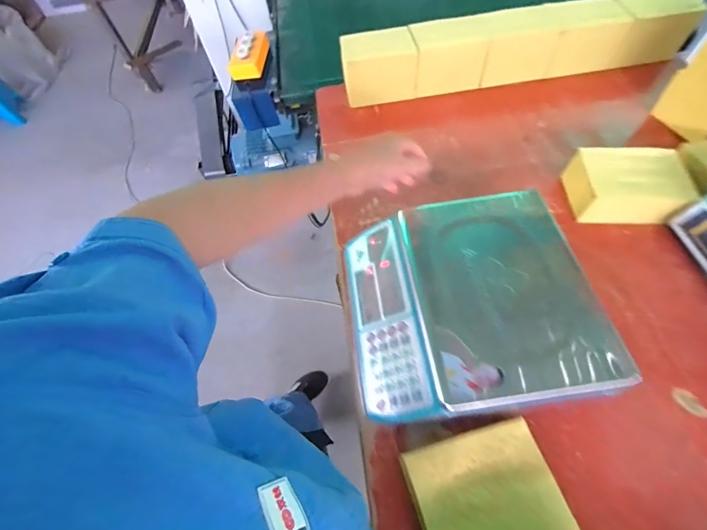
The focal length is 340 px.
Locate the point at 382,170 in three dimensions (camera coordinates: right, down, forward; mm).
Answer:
(38, -123, 446)

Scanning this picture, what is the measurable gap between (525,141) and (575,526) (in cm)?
65.4

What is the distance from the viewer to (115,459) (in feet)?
0.49

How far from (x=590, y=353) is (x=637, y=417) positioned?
137 millimetres

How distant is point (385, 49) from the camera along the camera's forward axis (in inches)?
29.96

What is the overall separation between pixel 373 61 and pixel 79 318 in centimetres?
76.7

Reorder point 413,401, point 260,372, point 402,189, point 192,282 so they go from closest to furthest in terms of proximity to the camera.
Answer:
point 192,282
point 413,401
point 402,189
point 260,372

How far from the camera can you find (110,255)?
9.32 inches

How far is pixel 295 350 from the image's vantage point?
1424 mm

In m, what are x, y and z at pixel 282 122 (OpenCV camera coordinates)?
(-0.275, -0.554, 1.334)

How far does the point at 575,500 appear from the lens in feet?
1.39

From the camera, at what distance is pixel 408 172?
47.6cm

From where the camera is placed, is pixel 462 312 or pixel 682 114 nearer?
pixel 462 312

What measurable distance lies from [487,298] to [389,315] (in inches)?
5.25

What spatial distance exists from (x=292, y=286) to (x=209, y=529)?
1.28 m

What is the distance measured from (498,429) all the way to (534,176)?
18.76 inches

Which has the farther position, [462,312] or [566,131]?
[566,131]

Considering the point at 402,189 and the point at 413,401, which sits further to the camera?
the point at 402,189

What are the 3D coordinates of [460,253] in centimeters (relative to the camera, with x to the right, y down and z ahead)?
(15.3, -1.6, 49.0)

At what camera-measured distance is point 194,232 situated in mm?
406

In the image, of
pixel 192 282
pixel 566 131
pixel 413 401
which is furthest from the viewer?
pixel 566 131

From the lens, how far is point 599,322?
1.354 feet

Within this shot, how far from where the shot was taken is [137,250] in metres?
0.25
